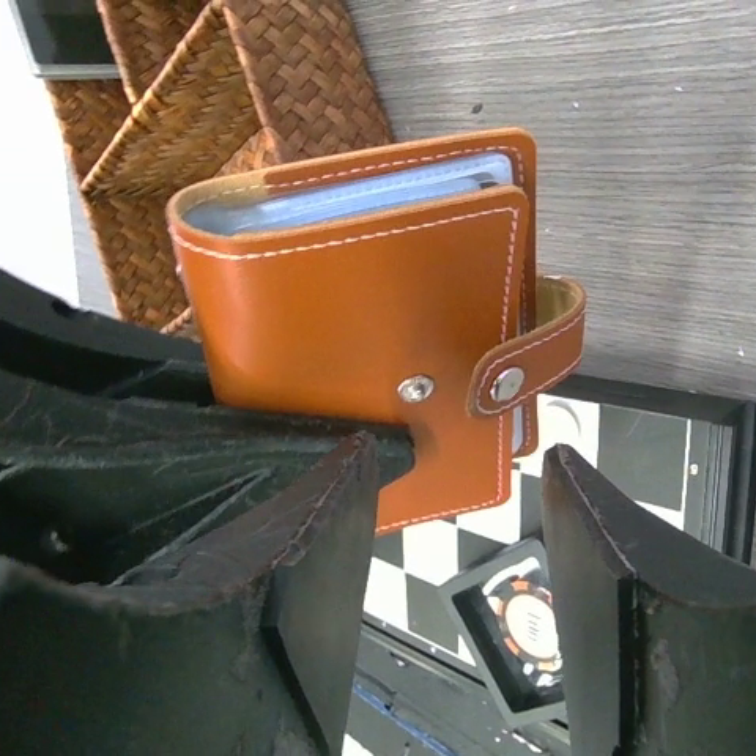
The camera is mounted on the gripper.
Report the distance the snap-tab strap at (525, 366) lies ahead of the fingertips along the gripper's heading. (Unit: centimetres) 2.5
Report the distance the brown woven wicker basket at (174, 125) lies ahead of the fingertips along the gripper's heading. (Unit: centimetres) 26.4
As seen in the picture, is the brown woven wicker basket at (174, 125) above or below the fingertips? above
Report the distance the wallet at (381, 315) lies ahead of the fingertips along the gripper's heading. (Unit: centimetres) 2.1
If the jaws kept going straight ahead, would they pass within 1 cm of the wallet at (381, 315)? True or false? false
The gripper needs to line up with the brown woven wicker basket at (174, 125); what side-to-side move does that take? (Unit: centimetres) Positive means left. 16.2
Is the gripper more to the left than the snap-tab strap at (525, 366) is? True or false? true
